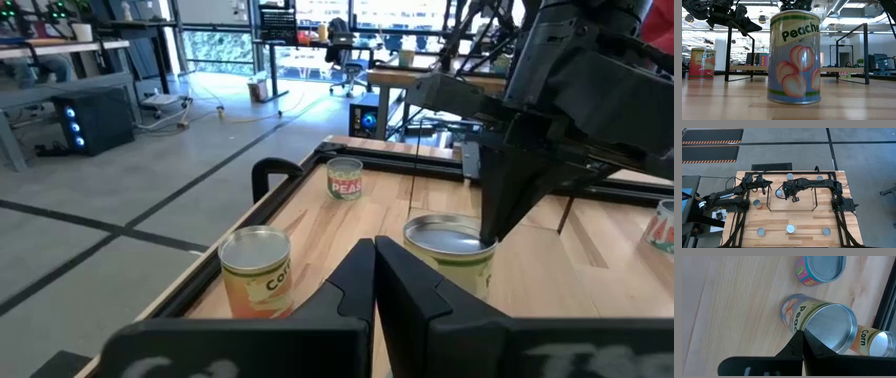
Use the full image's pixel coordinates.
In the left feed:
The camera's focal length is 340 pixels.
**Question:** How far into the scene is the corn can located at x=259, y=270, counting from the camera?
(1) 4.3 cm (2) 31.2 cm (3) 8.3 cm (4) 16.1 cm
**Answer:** (2) 31.2 cm

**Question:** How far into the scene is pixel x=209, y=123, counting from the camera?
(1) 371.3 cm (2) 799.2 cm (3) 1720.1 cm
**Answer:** (1) 371.3 cm

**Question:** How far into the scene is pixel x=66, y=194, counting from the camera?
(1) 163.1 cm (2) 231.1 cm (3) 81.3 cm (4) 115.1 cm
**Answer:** (2) 231.1 cm

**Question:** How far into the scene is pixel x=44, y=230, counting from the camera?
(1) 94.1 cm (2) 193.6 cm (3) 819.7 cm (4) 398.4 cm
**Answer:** (2) 193.6 cm

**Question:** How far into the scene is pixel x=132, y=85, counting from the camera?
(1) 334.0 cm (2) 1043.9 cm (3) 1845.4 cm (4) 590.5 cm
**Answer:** (1) 334.0 cm

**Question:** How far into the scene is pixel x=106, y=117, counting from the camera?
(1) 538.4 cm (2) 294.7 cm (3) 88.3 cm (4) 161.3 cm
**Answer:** (2) 294.7 cm

